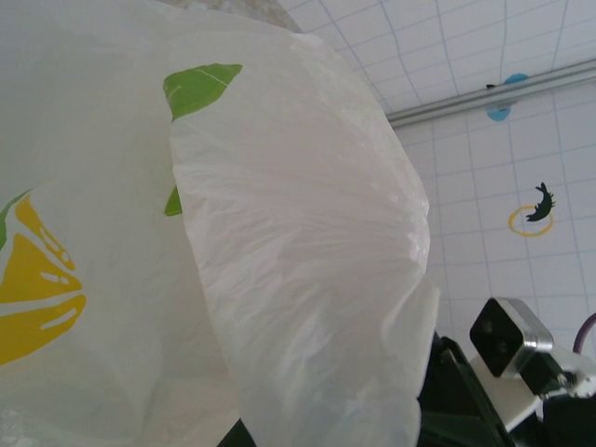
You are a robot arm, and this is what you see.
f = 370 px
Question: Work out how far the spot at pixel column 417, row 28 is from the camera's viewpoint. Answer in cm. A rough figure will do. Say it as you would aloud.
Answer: sixty-one centimetres

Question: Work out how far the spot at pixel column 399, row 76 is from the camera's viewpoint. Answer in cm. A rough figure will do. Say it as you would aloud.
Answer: seventy-five centimetres

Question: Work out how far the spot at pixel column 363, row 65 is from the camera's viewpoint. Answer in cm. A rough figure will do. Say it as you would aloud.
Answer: seventy-one centimetres

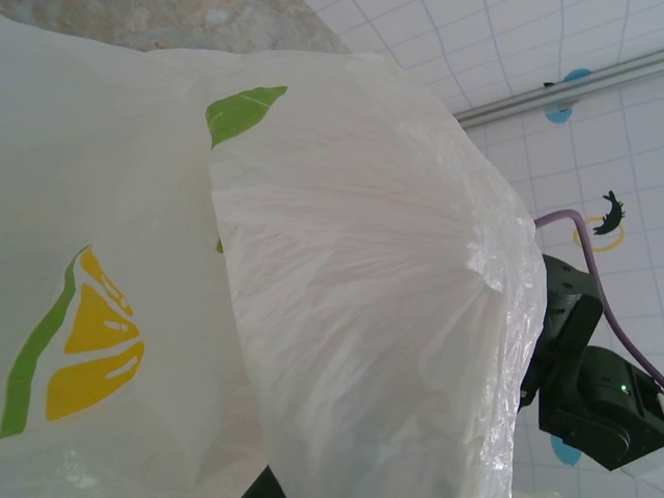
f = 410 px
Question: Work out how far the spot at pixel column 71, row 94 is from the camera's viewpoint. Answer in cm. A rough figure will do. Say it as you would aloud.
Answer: twenty-three centimetres

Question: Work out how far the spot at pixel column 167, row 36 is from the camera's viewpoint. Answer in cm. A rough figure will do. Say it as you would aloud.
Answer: thirty-one centimetres

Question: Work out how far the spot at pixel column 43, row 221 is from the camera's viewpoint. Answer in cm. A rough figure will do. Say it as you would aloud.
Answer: twenty-one centimetres

